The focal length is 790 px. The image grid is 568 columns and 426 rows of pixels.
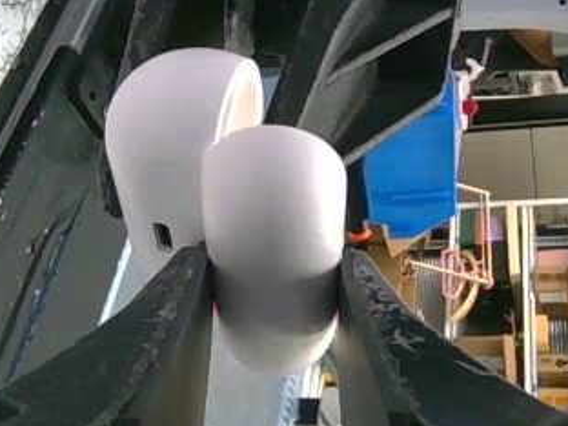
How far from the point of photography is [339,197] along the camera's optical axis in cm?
12.8

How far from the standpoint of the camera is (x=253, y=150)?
12.0 cm

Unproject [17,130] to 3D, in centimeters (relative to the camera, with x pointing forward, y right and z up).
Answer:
(44.7, -15.3, 4.8)

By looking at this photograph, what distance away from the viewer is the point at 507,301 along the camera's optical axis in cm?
414.3

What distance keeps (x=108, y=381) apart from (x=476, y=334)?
4.28 metres

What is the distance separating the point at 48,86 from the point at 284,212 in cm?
38.9

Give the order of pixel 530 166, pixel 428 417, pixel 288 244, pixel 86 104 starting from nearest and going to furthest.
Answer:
pixel 428 417 < pixel 288 244 < pixel 86 104 < pixel 530 166

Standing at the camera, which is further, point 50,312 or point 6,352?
point 50,312

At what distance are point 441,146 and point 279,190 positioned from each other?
0.86 m

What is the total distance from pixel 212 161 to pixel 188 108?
0.034 ft

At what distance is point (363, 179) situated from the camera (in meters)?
1.03

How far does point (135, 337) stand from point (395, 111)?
0.362ft

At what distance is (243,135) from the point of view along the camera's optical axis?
0.400ft

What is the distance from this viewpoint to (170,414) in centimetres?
8.7

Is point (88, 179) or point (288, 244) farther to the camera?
point (88, 179)

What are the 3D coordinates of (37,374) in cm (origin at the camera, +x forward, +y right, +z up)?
(8.7, -2.7, -1.8)

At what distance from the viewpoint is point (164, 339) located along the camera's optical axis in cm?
9.7

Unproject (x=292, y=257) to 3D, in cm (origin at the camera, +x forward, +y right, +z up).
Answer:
(12.5, 0.1, -0.7)

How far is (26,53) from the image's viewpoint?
45.5cm

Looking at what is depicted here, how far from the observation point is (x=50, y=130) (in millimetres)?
470

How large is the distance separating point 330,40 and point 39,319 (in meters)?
0.35

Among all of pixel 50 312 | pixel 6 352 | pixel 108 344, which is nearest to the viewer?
pixel 108 344

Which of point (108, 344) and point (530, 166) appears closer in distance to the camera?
point (108, 344)
